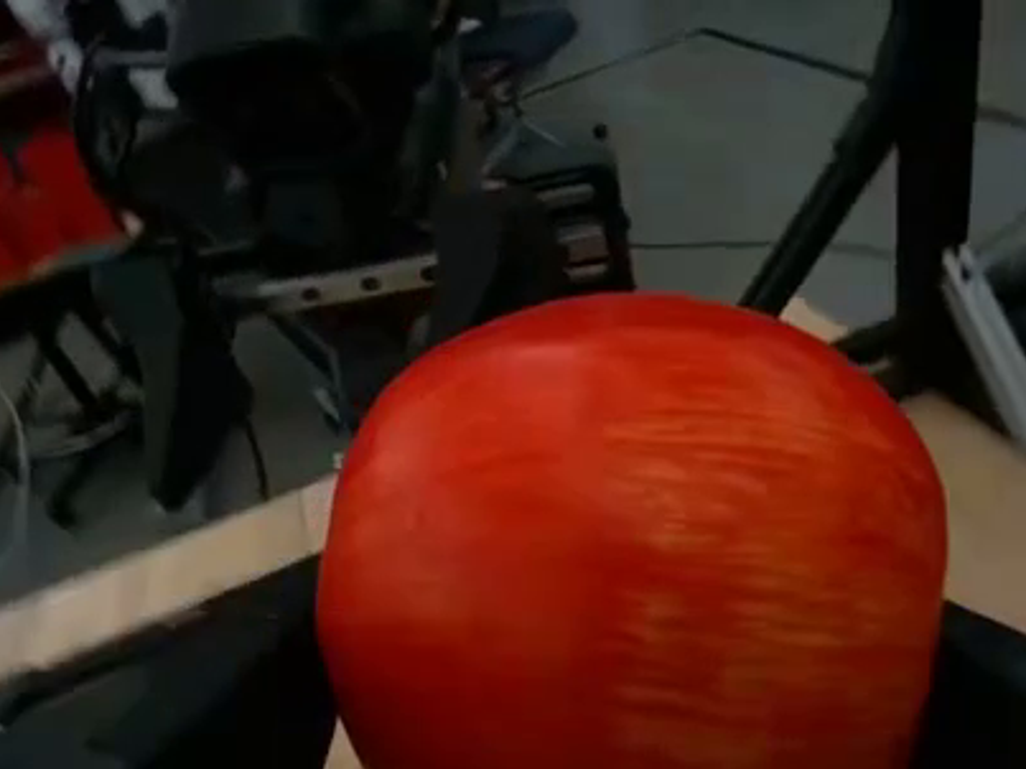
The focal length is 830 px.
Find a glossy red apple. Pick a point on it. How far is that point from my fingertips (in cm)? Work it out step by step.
Where the fingertips would meet: pixel (603, 610), depth ≈ 11.0 cm
Glossy red apple: pixel (630, 592), depth ≈ 6.5 cm
Forward = object depth - fingertip depth = 6.5 - 11.0 = -4.5 cm
Right of the fingertips ≈ -0.2 cm
Down from the fingertips ≈ -0.9 cm
Distance = √(forward² + right² + down²) = √((-4.5)² + (-0.2)² + (-0.9)²) = 4.6 cm
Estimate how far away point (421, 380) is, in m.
0.08
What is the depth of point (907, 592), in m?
0.07
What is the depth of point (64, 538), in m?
2.38
